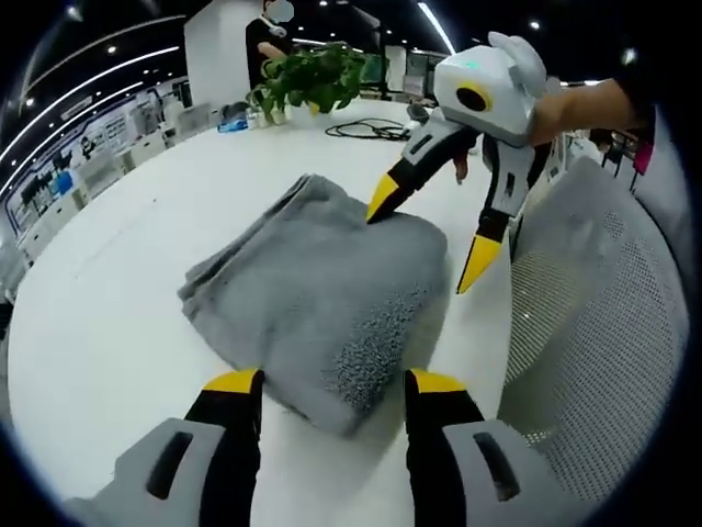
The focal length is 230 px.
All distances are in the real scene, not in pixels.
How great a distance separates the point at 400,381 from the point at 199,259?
23.3 cm

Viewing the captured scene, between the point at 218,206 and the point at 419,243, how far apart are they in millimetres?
282

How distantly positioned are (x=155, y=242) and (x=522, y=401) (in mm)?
448

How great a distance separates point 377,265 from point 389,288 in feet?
0.07

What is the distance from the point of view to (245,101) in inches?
25.54

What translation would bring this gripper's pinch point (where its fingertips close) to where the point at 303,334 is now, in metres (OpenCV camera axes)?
(-0.023, -0.009, 0.016)

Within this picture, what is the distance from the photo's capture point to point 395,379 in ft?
0.48

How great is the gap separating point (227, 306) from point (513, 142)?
0.25 meters

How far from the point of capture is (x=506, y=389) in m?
0.13

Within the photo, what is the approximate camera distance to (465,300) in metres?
0.19

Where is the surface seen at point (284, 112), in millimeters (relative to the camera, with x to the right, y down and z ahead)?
(-207, -537, 662)

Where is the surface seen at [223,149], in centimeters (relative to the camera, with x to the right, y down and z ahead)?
(-33.9, -32.9, 53.0)

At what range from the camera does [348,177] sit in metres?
0.36

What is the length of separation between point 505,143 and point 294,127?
0.69 m

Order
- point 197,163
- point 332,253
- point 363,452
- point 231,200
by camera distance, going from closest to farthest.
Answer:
point 363,452
point 332,253
point 231,200
point 197,163

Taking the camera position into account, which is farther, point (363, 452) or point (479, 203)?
point (479, 203)

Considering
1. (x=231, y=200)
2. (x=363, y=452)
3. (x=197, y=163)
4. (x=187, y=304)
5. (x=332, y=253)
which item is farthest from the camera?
(x=197, y=163)

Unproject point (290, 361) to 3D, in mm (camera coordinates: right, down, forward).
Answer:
(-32, 57, 129)

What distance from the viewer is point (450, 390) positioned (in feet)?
0.27

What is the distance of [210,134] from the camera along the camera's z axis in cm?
75.8

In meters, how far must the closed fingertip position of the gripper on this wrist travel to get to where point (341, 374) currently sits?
0.01

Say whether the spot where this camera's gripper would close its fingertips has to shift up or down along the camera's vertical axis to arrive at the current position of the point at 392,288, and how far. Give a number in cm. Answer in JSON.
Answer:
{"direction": "up", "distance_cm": 3.6}

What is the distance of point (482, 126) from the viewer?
0.14 metres

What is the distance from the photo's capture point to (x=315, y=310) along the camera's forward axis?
151 mm

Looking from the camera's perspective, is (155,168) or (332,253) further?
(155,168)

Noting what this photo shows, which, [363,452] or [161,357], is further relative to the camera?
[161,357]

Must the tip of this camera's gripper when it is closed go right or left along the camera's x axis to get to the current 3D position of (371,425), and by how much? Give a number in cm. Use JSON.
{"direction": "right", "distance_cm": 2.0}
